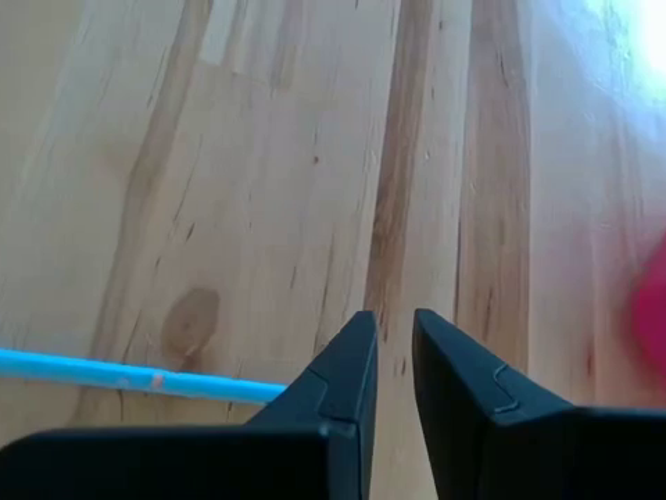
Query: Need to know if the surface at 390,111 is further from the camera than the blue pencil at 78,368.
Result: yes
